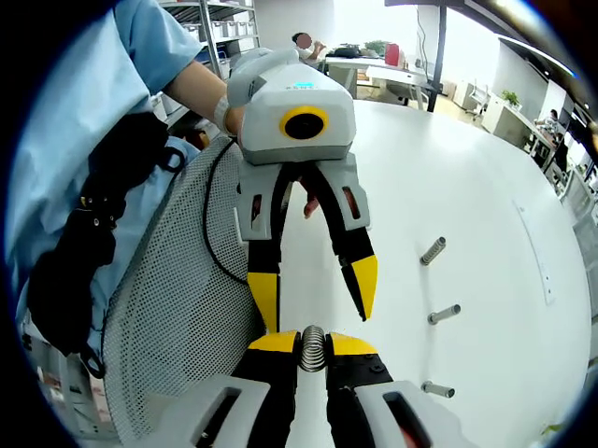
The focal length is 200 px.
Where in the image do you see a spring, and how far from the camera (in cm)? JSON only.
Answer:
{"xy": [313, 346], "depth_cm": 9.5}

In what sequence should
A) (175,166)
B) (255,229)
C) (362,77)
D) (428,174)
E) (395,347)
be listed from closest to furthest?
(255,229) → (175,166) → (395,347) → (428,174) → (362,77)

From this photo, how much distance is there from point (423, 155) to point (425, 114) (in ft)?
1.111

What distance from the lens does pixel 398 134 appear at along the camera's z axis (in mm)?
436

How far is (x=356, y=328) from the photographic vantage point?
0.715ft

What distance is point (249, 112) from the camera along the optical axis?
3.52 inches

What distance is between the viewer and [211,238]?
0.222 meters

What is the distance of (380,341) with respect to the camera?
20.6 cm

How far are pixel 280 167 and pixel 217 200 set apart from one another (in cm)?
13.3

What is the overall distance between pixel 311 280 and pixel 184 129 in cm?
173.4

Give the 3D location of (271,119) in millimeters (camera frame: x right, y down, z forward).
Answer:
(-20, -64, 92)

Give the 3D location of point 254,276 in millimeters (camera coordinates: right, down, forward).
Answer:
(-37, 26, 131)

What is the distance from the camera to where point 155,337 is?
0.141 metres

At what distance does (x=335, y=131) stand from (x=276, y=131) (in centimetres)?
3.5

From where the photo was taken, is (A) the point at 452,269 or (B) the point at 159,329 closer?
(B) the point at 159,329

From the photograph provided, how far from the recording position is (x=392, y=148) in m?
0.399

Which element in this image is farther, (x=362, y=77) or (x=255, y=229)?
(x=362, y=77)

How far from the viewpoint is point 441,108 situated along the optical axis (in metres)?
2.338
